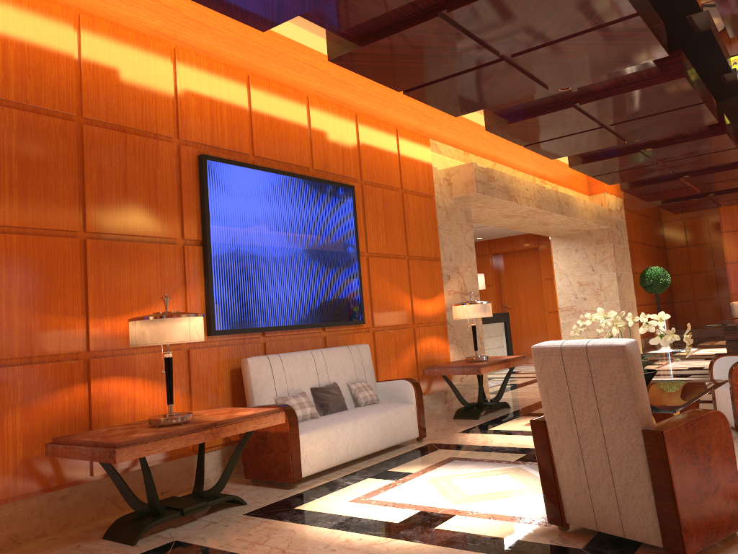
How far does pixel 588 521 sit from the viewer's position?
3.08 m

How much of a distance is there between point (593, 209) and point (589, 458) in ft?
34.0

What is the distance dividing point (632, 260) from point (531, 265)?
2.43 metres

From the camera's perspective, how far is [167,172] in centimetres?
490

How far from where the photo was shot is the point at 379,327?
22.6 feet

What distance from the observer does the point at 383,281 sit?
702 centimetres

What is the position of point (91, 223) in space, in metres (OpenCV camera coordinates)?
(-1.89, -0.19, 4.34)

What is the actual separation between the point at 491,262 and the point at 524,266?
0.82 meters

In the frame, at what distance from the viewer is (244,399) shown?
522 cm

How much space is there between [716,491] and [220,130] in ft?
14.2

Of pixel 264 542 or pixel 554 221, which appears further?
pixel 554 221

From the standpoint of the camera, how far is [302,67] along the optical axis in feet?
21.1

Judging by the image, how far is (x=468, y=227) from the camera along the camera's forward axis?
894cm

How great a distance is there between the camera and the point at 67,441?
12.0 ft

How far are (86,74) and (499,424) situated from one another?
16.2 ft

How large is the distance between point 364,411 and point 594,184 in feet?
32.6

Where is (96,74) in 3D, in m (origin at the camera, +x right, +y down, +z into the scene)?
(-1.93, -1.25, 4.52)

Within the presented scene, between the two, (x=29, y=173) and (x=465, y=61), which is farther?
(x=465, y=61)

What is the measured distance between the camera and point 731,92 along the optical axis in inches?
381

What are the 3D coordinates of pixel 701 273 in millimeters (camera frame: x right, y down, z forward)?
(9660, 648, 18547)

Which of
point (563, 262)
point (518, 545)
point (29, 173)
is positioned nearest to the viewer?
point (518, 545)

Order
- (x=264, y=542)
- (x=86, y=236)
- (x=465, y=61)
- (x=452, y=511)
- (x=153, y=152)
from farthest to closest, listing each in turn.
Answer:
(x=465, y=61) > (x=153, y=152) > (x=86, y=236) > (x=452, y=511) > (x=264, y=542)

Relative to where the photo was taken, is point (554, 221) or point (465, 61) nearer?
point (465, 61)
